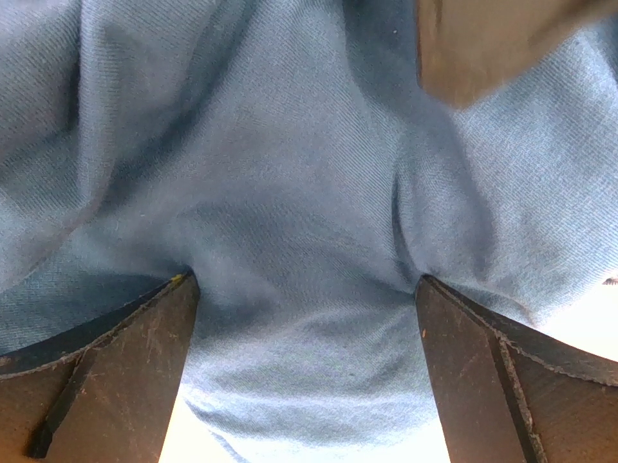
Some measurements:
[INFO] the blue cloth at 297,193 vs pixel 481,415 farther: the blue cloth at 297,193
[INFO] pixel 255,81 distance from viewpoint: 12 centimetres
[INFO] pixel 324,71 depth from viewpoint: 12 centimetres
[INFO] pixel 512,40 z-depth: 7 centimetres
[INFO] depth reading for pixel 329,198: 13 centimetres
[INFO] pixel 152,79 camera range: 11 centimetres
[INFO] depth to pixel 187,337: 14 centimetres
